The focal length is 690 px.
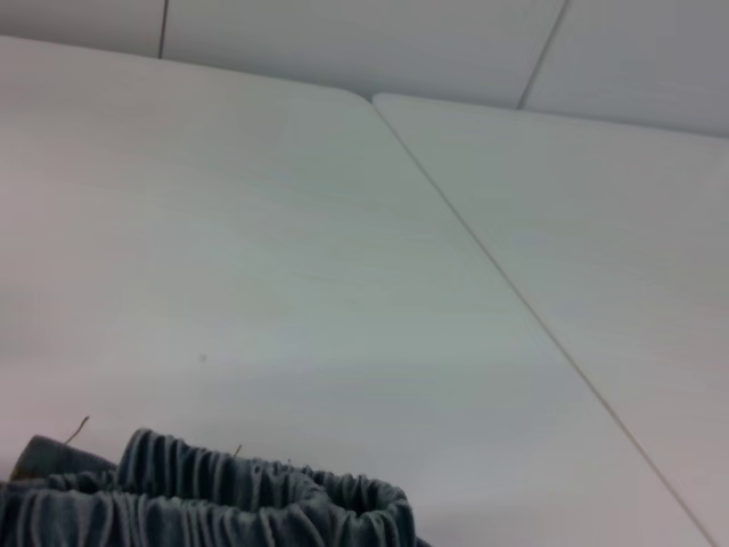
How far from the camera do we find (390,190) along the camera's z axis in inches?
21.40

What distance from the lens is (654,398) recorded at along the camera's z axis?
1.418 feet

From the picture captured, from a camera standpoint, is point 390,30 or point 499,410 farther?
point 390,30

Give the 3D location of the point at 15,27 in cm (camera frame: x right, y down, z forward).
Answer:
(-28.5, -19.9, 55.7)

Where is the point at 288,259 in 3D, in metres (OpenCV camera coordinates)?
(-0.052, -0.011, 0.430)

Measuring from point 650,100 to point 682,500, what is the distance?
23.93 inches

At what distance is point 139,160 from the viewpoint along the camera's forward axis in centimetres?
46.6

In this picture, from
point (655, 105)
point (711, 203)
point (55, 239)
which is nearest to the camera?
point (55, 239)

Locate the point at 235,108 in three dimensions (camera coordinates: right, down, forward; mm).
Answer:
(-112, -138, 570)

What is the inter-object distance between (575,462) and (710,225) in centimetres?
42.2

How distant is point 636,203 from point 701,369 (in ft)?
0.794

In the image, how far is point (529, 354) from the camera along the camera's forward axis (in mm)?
429

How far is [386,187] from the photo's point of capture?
1.788 feet

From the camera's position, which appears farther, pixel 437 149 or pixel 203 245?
pixel 437 149

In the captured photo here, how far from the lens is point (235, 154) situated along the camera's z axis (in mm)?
513

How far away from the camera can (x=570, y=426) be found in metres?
0.388

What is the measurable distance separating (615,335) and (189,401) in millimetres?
297

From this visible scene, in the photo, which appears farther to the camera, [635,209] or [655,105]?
[655,105]

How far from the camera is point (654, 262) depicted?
0.585m

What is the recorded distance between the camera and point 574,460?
0.367 metres

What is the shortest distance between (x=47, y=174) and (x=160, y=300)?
0.413ft

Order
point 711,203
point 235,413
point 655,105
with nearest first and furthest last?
point 235,413 → point 711,203 → point 655,105

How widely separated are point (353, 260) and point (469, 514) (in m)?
0.188
